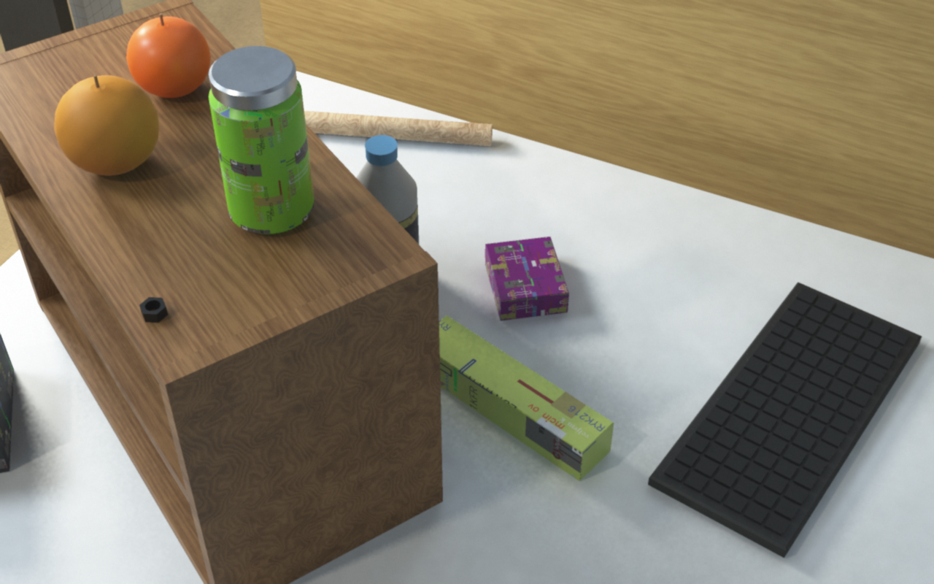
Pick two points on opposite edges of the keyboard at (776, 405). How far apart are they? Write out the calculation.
Real span ≈ 13.1 cm
Edges: (727, 374), (850, 452)
Span in the image = sqrt((850 - 727)^2 + (452 - 374)^2) = 146 px
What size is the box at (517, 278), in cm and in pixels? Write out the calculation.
Real span ≈ 7.2 cm
Edges: (490, 282), (561, 273)
Span in the image = sqrt((561 - 490)^2 + (282 - 273)^2) = 72 px
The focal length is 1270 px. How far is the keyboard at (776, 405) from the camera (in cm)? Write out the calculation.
Depth = focal length * real span / span in the image = 1270 * 13.1 / 146 = 114.0 cm
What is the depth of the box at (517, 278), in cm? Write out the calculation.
Depth = focal length * real span / span in the image = 1270 * 7.2 / 72 = 127.0 cm
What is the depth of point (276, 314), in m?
0.869
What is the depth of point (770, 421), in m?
1.144
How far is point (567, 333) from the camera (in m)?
1.246
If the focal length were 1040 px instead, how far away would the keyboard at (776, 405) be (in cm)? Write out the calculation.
Depth = focal length * real span / span in the image = 1040 * 13.1 / 146 = 93.3 cm
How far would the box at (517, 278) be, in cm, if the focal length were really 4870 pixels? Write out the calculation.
Depth = focal length * real span / span in the image = 4870 * 7.2 / 72 = 487.0 cm
